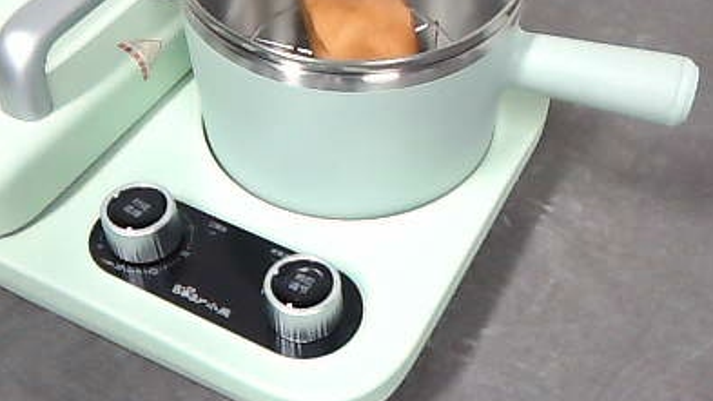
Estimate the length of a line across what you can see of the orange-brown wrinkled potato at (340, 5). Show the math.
True size ~ 4.8 cm
Edge pixels: (302, 8), (405, 0)
Apparent size = sqrt((405 - 302)**2 + (8 - 0)**2) = 103 px
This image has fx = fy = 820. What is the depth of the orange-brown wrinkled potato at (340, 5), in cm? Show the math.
Depth = focal length * true size / apparent size = 820 * 4.8 / 103 = 38.2 cm
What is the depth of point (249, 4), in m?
0.403
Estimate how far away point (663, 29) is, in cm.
58.1
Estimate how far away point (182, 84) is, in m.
0.445
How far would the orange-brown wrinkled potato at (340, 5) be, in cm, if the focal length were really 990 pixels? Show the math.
Depth = focal length * true size / apparent size = 990 * 4.8 / 103 = 46.1 cm
